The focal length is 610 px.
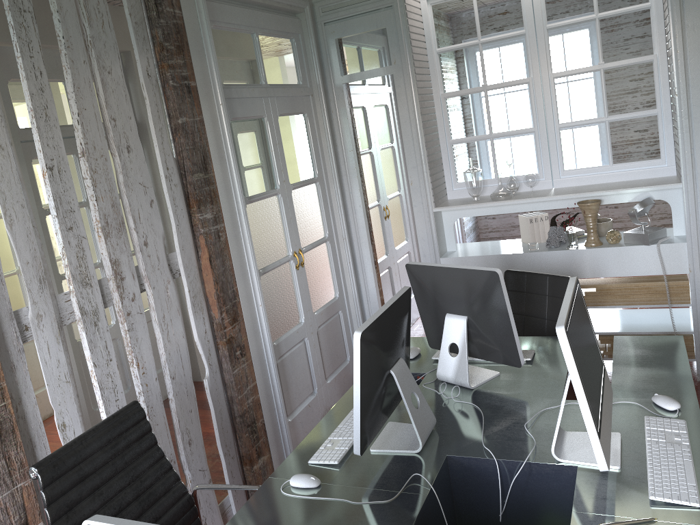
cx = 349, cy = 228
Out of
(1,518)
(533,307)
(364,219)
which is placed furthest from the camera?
(364,219)

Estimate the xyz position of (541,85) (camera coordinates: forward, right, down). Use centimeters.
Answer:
(398, 126, -94)

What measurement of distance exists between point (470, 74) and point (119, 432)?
3193 mm

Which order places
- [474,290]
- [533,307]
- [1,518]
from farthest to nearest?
[533,307], [474,290], [1,518]

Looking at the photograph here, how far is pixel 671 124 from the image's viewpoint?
3.70 meters

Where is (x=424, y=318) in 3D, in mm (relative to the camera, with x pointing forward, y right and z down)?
(2635, 326, 393)

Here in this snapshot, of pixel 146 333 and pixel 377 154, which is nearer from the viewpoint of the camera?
pixel 146 333

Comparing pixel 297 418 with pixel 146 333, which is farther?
pixel 297 418

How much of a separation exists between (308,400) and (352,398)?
1.35 metres

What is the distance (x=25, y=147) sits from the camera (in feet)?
12.5

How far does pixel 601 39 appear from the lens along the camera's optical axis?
3.78 m

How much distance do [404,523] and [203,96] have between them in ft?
7.06

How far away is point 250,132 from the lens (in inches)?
135

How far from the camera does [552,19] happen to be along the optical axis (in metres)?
3.88

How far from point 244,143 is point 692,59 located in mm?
2499

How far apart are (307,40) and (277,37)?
0.32 meters

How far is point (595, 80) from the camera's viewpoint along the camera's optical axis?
3.85 m

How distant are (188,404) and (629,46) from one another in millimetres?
3273

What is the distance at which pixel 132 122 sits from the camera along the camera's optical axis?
2.61 meters

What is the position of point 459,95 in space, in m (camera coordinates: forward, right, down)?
(4.20, 0.76, -0.92)

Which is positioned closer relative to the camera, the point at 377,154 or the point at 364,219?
the point at 364,219

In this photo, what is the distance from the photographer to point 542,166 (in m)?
4.08

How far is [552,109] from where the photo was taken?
3.96 meters
